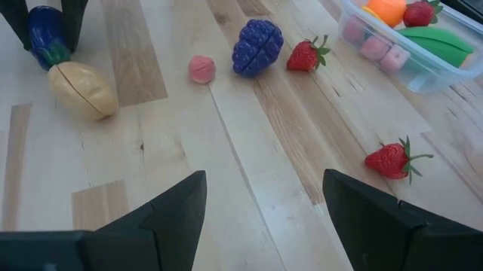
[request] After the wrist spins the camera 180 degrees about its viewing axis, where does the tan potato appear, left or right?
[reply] right
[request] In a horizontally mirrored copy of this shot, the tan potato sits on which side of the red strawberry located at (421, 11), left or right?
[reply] right
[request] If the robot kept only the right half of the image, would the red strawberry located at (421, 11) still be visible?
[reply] yes
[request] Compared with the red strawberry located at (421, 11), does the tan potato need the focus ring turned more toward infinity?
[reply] no
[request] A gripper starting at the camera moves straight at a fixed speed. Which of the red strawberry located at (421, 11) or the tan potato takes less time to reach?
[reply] the tan potato
